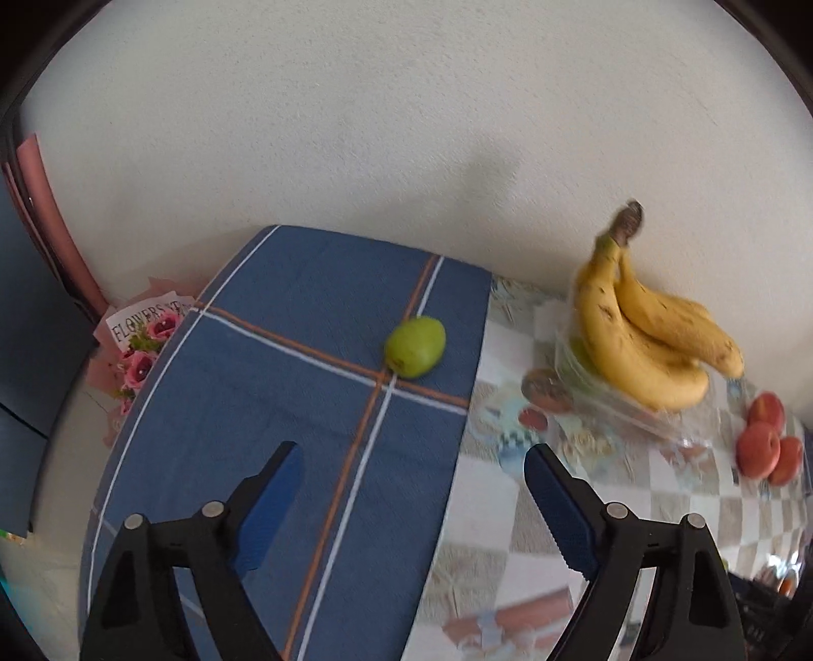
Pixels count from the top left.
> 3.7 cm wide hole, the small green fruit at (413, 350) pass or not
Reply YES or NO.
NO
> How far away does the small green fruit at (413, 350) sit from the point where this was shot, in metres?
0.223
